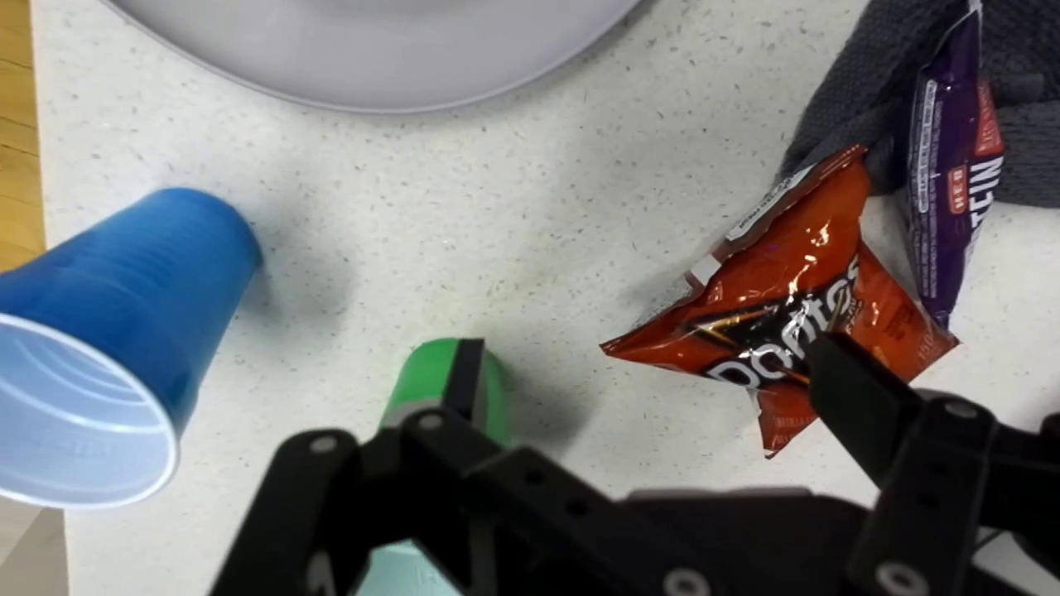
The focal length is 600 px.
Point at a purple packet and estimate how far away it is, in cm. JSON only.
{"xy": [955, 135], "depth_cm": 22.8}
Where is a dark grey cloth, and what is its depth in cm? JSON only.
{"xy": [859, 104], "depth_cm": 25.7}
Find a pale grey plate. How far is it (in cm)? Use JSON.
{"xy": [387, 56], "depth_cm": 23.7}
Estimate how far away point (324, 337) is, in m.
0.330
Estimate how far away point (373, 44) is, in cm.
23.6
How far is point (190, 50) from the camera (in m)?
0.227
